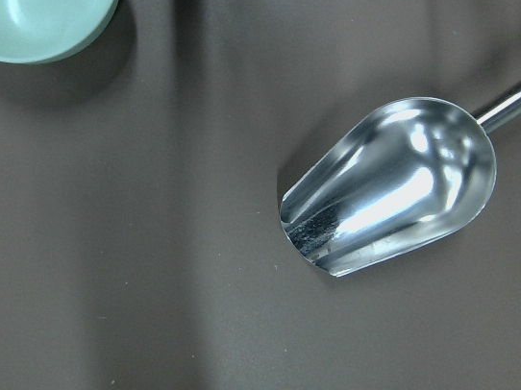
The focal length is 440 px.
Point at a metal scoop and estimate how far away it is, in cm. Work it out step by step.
Pixel: (407, 179)
Opposite edges: (282, 227), (488, 139)
Size in the image = √((488 − 282)² + (227 − 139)²) = 224 px
Physical size ≈ 15.1 cm
Distance = focal length × physical size / size in the image = 440 × 15.1 / 224 = 29.7 cm
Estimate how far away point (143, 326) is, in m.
0.340
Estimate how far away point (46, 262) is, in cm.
34.5
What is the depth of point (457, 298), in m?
0.332
